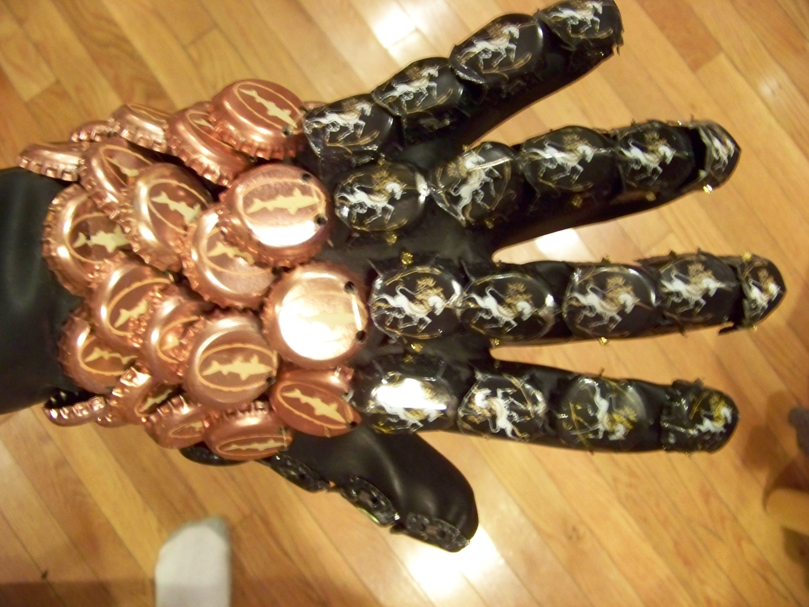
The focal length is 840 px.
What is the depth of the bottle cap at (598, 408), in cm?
25.0
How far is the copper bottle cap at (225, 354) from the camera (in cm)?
23.9
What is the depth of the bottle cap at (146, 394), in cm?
26.1
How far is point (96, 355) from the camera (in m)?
0.236
